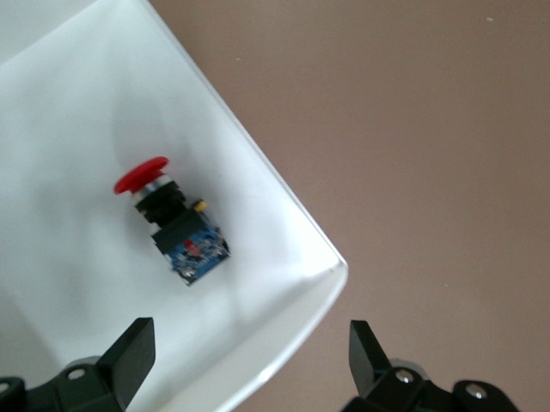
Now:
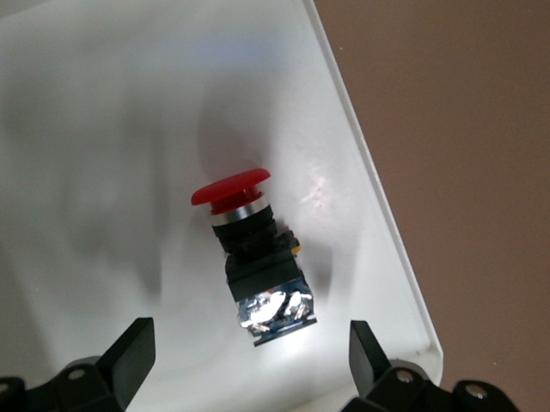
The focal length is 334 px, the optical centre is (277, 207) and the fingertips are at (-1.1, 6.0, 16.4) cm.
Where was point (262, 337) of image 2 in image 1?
[192, 278]
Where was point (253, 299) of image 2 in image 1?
[175, 251]
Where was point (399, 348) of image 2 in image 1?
[313, 268]
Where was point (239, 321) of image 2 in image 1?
[171, 270]
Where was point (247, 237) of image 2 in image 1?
[158, 206]
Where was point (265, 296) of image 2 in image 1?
[184, 247]
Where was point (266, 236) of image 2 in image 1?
[173, 202]
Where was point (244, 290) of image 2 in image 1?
[167, 246]
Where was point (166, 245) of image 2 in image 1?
[111, 234]
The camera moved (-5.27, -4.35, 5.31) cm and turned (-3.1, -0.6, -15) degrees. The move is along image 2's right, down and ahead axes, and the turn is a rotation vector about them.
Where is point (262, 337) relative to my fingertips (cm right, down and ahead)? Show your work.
In image 1: (192, 278)
Lens distortion: small
Corrected for the turn = (192, 278) rotated by (3.1, 0.6, 15) degrees = (183, 236)
Shift in y = 236 - 337 = -101 px
Pixels from centre = 236 - 207 = 29 px
Depth = (focal length * move down - pixels from centre * move ahead) / shift = (334 * (-4.35) - 29 * 5.31) / (-101) = (-1452.9 - 153.99) / (-101) = -1606.89 / (-101) = 15.9 cm
Right of the camera = (x - centre x) * depth / focal length = (262 - 277) * 15.9 / 334 = -0.7 cm
Down from the camera = (y - centre y) * depth / focal length = (337 - 207) * 15.9 / 334 = 6.2 cm
Offset = (right, down, depth) - fingertips = (-0.7, 6.2, 15.9) - (-1.1, 6.0, 16.4) = (0.4, 0.2, -0.5) cm
Would closing now pinch that exact spot? yes
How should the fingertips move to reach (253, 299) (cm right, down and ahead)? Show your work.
In image 1: (175, 251)
Lens distortion: small
Corrected for the turn = (175, 251) rotated by (3.1, 0.6, 15) degrees = (174, 206)
Shift in y = 206 - 299 = -93 px
Pixels from centre = 206 - 207 = -1 px
Depth = (focal length * move down - pixels from centre * move ahead) / shift = (334 * (-4.35) - (-1) * 5.31) / (-93) = (-1452.9 - (-5.31)) / (-93) = -1447.59 / (-93) = 15.6 cm
Right of the camera = (x - centre x) * depth / focal length = (253 - 277) * 15.6 / 334 = -1.1 cm
Down from the camera = (y - centre y) * depth / focal length = (299 - 207) * 15.6 / 334 = 4.3 cm
Offset = (right, down, depth) - fingertips = (-1.1, 4.3, 15.6) - (-1.1, 6.0, 16.4) = (0.0, -1.7, -0.8) cm
Would closing now pinch that exact spot? maybe
